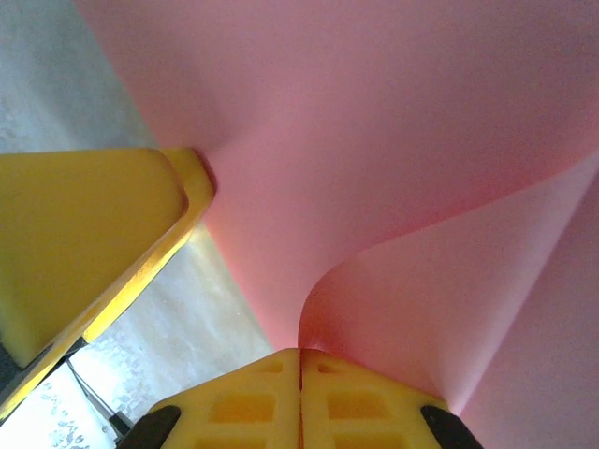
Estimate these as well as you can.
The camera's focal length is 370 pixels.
Could you estimate how far the paper @ (374, 140) is from the camera? [mm] Return JSON. -> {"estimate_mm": 62}
Could you estimate how far the surface at (5, 95) is from the camera? [mm] Return JSON. -> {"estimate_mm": 198}
Could you estimate how far the surface at (306, 43) is from the camera? [mm] Return JSON. -> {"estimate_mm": 62}
Could you estimate how far the surface at (87, 430) is from the camera? [mm] Return JSON. -> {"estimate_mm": 654}
